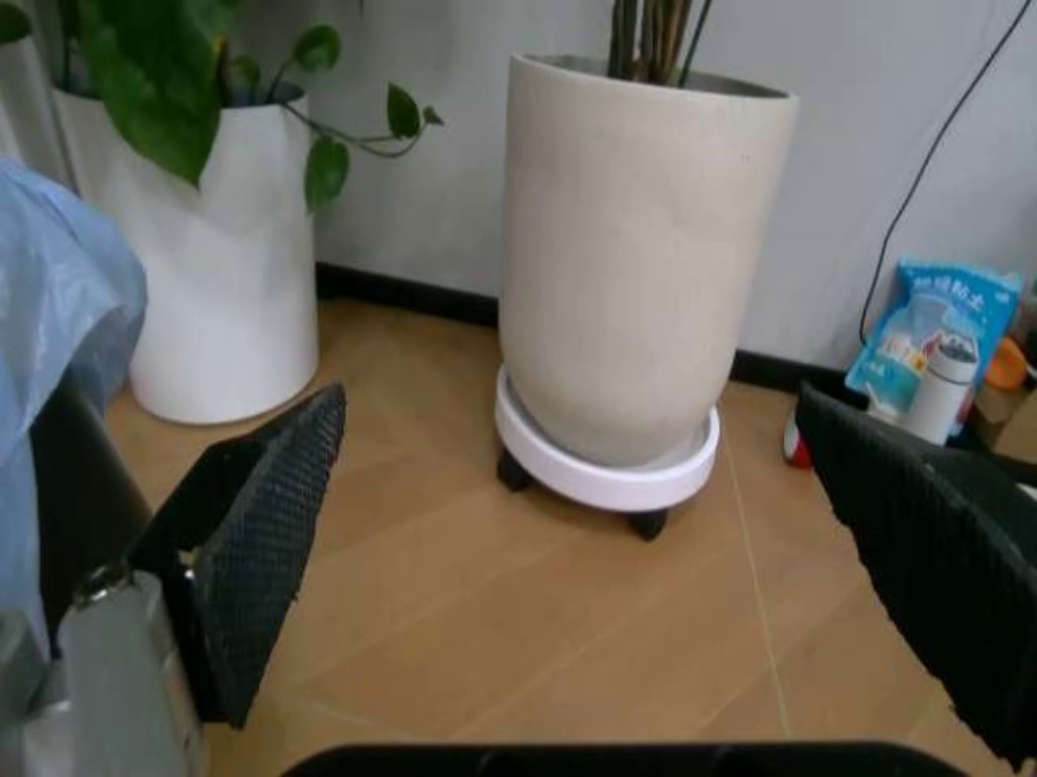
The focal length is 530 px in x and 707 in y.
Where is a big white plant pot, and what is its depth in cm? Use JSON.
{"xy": [639, 190], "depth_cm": 62.3}
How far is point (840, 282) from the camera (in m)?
1.142
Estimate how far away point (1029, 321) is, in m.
1.008
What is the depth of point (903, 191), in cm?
105.7
